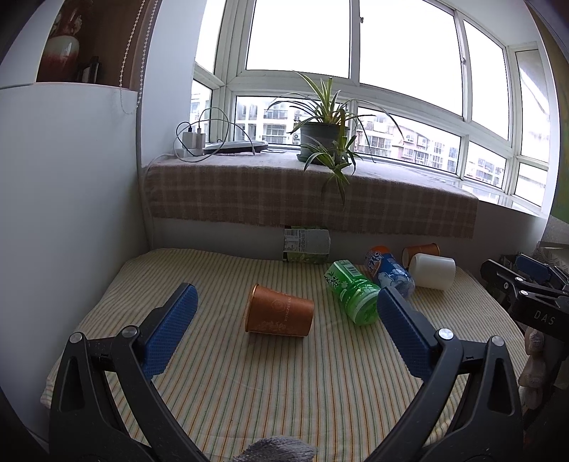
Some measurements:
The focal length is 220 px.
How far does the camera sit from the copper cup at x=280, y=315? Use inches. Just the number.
10.3
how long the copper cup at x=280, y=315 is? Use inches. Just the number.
3.4
